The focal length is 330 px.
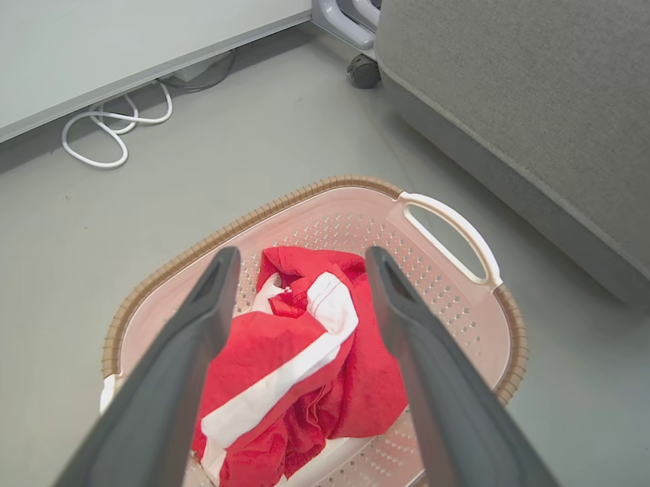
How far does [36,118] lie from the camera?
45.9 centimetres

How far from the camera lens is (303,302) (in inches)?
10.65

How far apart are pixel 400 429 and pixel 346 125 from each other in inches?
18.34

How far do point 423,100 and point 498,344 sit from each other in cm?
32.0

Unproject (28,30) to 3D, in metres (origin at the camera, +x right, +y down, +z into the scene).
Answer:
(-0.379, -0.274, 0.382)

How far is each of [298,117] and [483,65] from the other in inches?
12.70

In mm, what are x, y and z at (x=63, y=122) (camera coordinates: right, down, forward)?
(-464, -214, 551)

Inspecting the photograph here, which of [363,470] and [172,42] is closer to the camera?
[363,470]

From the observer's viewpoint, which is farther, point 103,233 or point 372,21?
point 372,21

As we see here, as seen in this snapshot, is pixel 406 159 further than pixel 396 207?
Yes

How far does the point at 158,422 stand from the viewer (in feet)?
0.184

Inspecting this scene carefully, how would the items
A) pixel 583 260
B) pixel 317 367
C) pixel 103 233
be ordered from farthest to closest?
pixel 103 233, pixel 583 260, pixel 317 367

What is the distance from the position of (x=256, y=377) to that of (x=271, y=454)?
3.00 inches

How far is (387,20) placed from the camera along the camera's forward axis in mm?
426

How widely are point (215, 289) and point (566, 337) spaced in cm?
46.0

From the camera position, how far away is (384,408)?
0.991ft

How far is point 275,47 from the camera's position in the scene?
26.93 inches

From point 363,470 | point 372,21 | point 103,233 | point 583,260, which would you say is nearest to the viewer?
point 363,470

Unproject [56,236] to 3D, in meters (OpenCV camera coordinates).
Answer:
(-0.380, -0.010, 0.446)

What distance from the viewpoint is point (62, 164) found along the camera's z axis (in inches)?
20.05

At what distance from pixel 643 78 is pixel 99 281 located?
1.945 ft

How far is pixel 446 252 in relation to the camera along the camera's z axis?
304 mm

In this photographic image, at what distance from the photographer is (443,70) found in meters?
0.388
